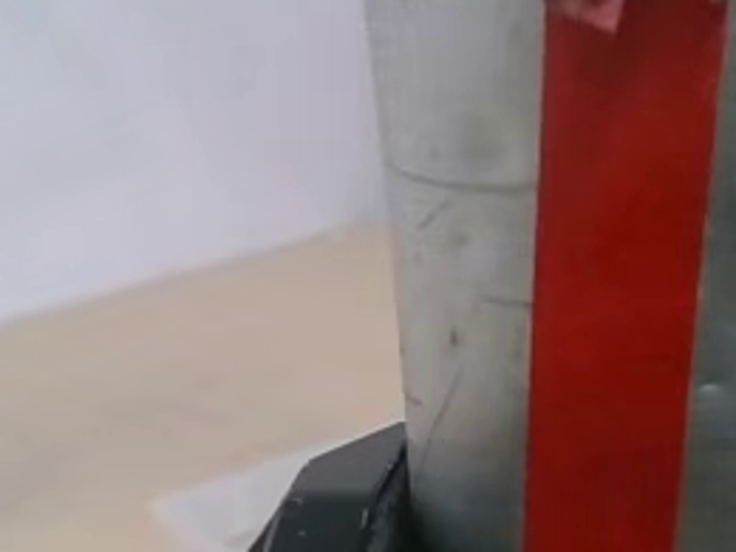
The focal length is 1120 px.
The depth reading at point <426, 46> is 7 centimetres.
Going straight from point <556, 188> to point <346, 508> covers 3 centimetres.
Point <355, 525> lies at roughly 8 centimetres from the camera.
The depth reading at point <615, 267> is 6 centimetres.
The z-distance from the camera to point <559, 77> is 6 centimetres.
